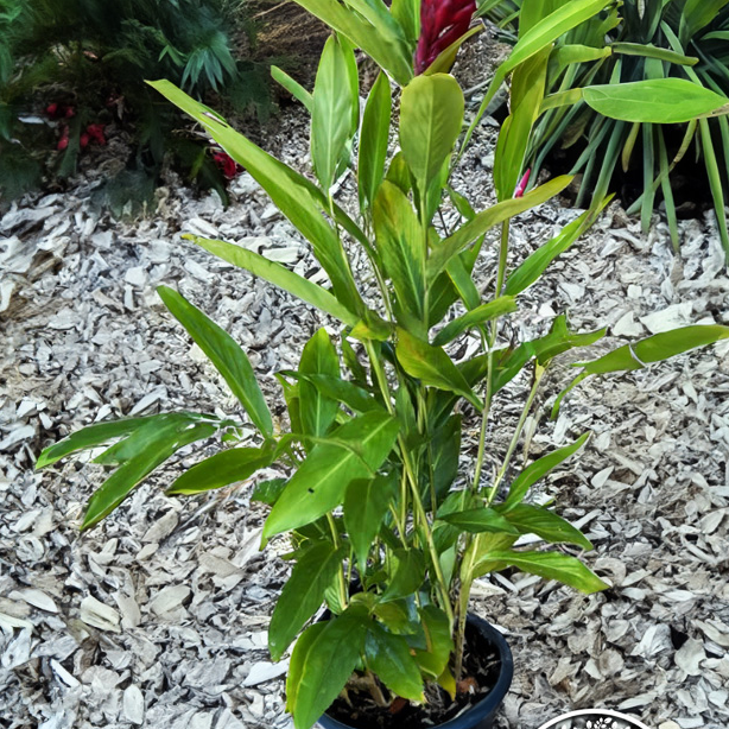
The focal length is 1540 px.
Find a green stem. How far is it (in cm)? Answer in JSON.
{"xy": [490, 355], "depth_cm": 152.6}
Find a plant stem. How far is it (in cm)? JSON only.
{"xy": [412, 483], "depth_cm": 155.9}
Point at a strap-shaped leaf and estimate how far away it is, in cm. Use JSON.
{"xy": [280, 191], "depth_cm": 137.3}
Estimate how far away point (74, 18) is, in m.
2.48
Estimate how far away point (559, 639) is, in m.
2.05
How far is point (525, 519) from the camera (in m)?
1.58
